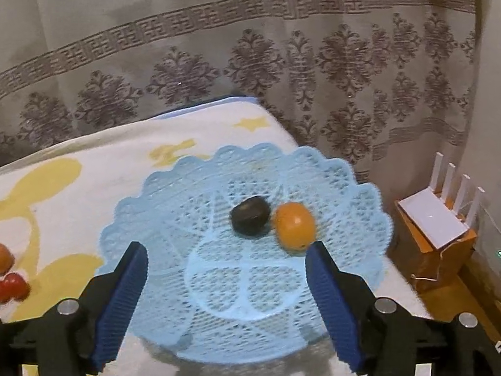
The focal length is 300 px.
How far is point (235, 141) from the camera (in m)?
0.41
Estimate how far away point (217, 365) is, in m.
0.17
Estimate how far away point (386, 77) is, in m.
0.65
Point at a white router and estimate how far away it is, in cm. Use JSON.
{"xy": [440, 222], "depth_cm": 73.4}
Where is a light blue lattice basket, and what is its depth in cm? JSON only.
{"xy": [223, 298], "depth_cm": 22.1}
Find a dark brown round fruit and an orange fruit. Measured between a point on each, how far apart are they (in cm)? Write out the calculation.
Dark brown round fruit: pixel (250, 218), depth ≈ 26.1 cm
Orange fruit: pixel (294, 222), depth ≈ 23.7 cm
Gap across the image ≈ 3.4 cm
Depth gap = 26.1 − 23.7 = 2.4 cm
Total distance = √(gap across the image² + depth gap²) = √(3.4² + 2.4²) = 4.2 cm
